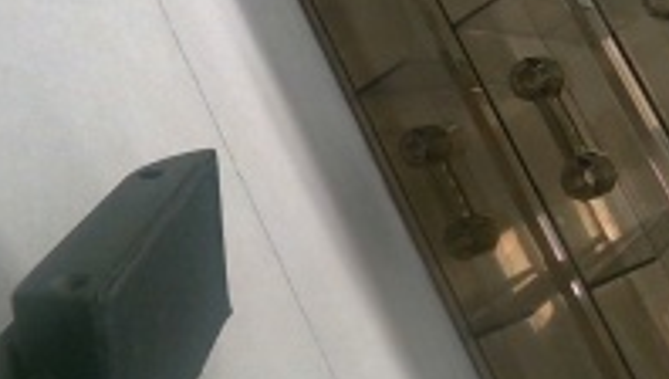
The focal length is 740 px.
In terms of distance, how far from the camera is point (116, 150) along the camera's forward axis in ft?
0.457

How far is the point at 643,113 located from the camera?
15.6 cm

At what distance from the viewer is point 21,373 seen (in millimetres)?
69

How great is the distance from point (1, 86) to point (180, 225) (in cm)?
6.1

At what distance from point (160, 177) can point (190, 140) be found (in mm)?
65

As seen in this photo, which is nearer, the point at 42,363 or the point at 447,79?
the point at 42,363

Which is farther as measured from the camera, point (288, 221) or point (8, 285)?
point (288, 221)

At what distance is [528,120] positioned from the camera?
17.1 cm

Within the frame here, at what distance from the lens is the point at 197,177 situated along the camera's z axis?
92 mm

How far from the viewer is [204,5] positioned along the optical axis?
17.6cm

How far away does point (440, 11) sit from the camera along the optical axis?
18.2cm

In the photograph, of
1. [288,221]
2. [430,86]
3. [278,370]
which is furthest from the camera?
[430,86]

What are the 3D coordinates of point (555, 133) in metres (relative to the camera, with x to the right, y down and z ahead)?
(0.052, -0.013, 0.168)

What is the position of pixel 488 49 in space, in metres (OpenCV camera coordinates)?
(0.038, -0.034, 0.176)

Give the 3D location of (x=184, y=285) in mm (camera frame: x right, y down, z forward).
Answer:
(-17, 11, 87)

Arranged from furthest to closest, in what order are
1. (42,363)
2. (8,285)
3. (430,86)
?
(430,86)
(8,285)
(42,363)

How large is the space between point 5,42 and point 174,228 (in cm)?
6.9

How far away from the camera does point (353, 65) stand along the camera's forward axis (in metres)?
0.199

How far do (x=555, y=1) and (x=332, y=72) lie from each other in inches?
2.56

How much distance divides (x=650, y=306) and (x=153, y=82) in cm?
11.9

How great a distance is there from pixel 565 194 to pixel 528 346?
40 millimetres

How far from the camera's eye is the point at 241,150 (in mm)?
164
